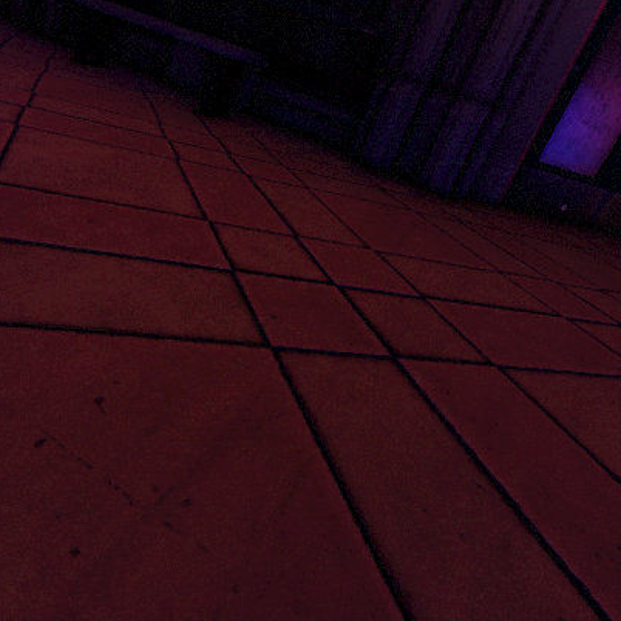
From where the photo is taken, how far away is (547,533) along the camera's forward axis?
1.26 meters

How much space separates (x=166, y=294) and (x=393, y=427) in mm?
739

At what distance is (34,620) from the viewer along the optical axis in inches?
27.1

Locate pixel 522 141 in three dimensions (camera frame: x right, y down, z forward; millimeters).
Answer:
(1935, -1604, 4723)

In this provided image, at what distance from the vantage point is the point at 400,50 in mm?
4486

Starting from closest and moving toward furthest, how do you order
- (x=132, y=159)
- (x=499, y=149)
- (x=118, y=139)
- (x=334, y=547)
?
(x=334, y=547) < (x=132, y=159) < (x=118, y=139) < (x=499, y=149)

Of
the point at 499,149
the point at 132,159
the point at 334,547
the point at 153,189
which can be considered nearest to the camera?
the point at 334,547

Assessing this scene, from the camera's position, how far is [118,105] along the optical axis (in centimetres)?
345

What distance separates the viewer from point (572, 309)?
2.85 m

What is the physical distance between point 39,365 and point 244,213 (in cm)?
146

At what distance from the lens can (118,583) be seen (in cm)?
77

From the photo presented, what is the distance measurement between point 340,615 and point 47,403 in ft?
2.13

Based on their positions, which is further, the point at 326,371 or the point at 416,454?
the point at 326,371

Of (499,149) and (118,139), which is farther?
(499,149)

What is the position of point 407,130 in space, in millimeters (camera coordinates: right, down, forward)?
(875, -1695, 4565)

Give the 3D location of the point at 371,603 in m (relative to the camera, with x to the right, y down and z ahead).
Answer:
(0.09, 0.48, 0.93)

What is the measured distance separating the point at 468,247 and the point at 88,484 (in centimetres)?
284

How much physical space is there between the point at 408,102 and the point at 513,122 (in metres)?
0.97

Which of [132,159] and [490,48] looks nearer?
[132,159]

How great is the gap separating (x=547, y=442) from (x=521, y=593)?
0.60 metres

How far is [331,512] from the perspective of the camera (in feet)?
3.46

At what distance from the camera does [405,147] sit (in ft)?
15.2

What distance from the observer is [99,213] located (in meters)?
1.78
